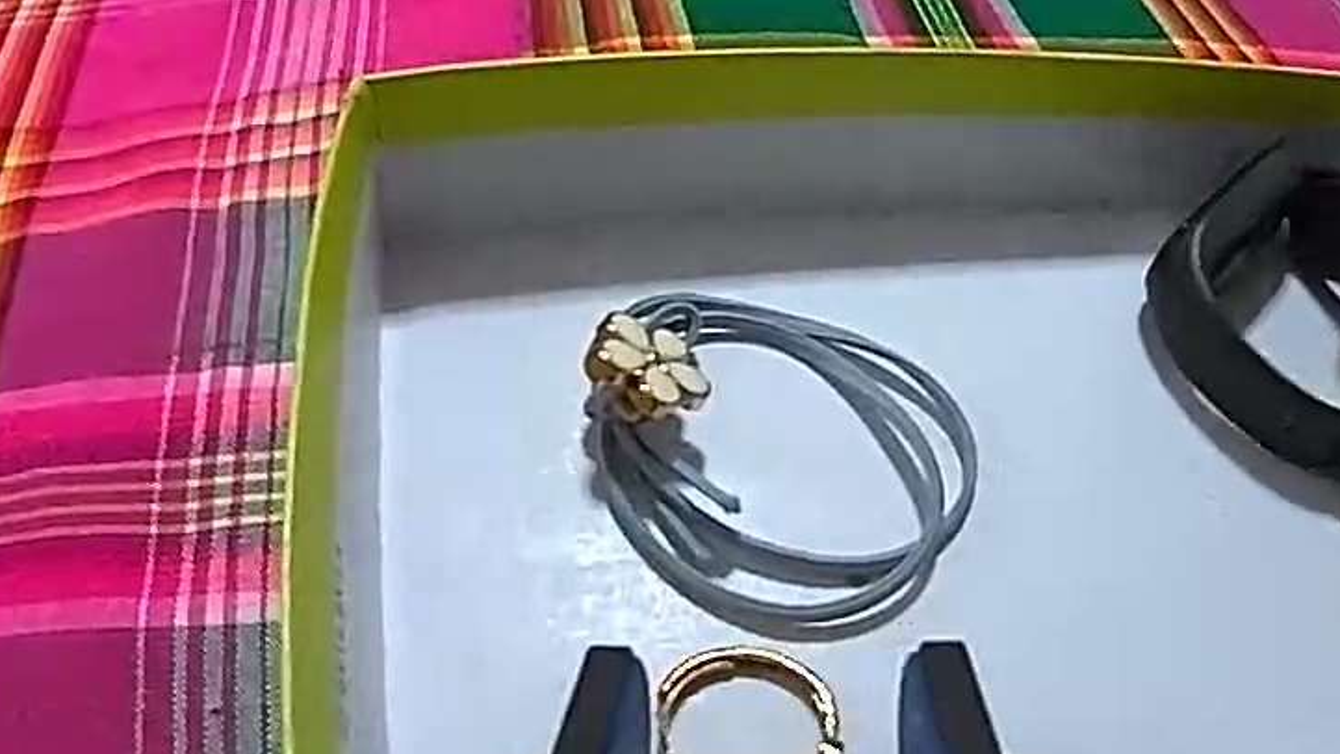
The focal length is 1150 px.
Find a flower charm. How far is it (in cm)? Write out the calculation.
Pixel: (646, 368)
Edges: (602, 322), (686, 411)
Size in the image = √((686 − 602)² + (411 − 322)²) = 122 px
True size ≈ 1.6 cm
Depth = focal length × true size / size in the image = 1150 × 1.6 / 122 = 15.1 cm
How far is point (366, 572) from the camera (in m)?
0.13
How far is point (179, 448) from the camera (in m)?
0.15
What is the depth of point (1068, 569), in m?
0.15
